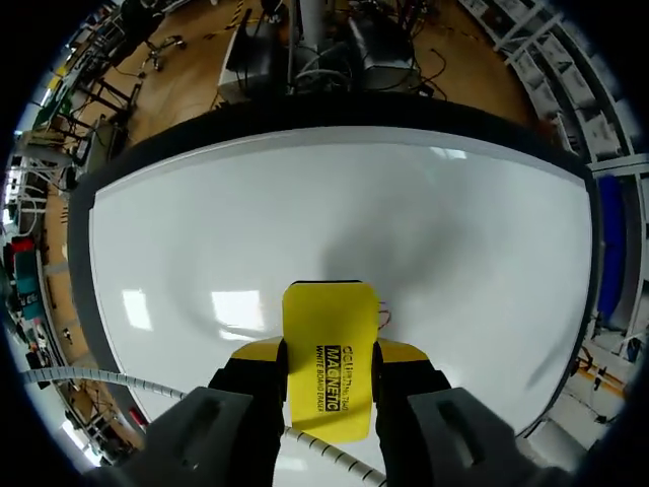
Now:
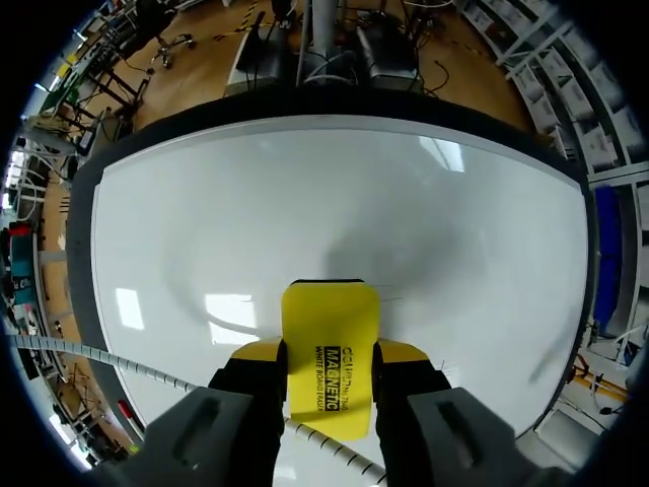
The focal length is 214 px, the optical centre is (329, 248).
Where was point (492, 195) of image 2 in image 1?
[492, 203]
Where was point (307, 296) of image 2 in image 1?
moved
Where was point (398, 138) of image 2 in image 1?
[392, 148]
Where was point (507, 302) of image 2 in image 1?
[505, 310]
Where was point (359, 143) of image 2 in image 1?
[350, 157]
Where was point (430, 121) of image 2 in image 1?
[427, 126]
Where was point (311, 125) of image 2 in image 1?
[300, 139]
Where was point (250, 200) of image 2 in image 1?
[242, 224]
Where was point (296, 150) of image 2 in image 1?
[285, 169]
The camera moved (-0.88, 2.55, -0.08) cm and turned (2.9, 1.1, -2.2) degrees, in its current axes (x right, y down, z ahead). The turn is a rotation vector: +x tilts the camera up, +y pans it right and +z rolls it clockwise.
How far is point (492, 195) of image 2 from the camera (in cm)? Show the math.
Match in image 1: (492, 203)
Lens distortion: too large to triangulate
Depth: about 17.4 cm
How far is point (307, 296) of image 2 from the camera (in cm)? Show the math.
Match in image 1: it moved, so can't triangulate
Depth: about 9.5 cm
